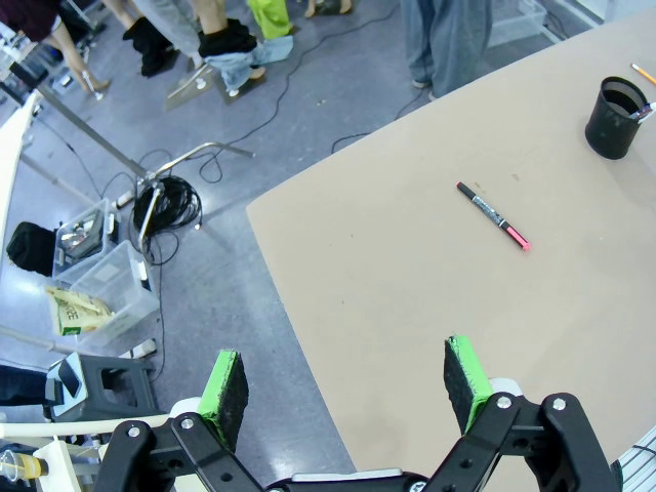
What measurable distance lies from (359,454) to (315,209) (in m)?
0.35

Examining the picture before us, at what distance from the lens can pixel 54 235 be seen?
194.3cm

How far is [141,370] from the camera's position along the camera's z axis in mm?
1481

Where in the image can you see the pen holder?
[617, 104]

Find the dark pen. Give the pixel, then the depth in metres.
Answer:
[492, 217], 0.461 metres

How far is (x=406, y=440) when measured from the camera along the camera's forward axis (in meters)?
0.40

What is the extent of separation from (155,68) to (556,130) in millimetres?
2795

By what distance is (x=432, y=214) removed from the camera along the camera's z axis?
49.2cm

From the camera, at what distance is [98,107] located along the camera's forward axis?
8.455 feet

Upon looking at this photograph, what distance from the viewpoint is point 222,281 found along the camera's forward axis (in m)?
1.62

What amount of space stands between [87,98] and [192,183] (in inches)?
79.02

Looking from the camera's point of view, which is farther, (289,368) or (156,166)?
(156,166)

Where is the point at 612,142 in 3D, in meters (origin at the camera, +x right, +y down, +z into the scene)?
(0.414, -0.157, 0.410)

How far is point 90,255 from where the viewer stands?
1.86 meters

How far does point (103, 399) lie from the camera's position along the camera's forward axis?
3.876 feet

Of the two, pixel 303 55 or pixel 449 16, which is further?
pixel 303 55

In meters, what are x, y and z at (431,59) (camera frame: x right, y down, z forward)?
(0.462, -0.855, 1.467)

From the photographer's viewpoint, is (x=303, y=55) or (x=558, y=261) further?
(x=303, y=55)

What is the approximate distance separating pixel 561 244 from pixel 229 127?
1882 mm
